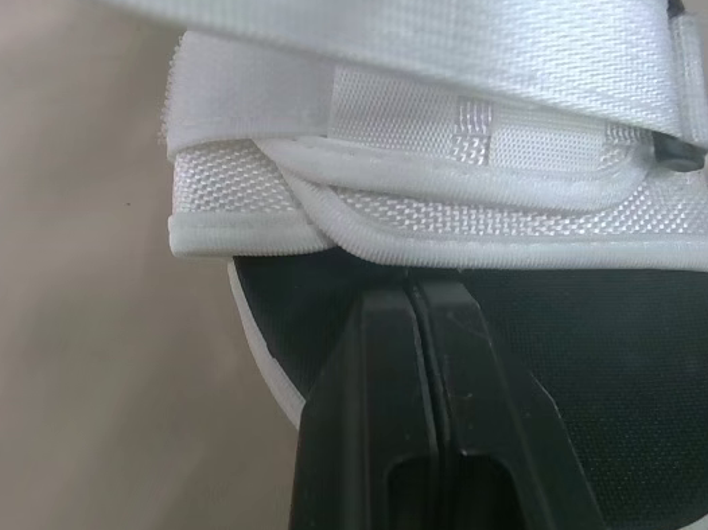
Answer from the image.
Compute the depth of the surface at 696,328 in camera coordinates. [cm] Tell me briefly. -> The camera sees the surface at 696,328 at a depth of 9.8 centimeters.
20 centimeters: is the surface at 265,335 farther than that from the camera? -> no
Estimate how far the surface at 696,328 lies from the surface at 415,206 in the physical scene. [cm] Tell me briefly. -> As the crow flies, the surface at 415,206 to the surface at 696,328 is 5.9 centimeters.
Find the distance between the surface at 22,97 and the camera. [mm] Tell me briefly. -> The estimated depth of the surface at 22,97 from the camera is 151 millimeters.
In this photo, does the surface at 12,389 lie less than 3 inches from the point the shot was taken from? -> no
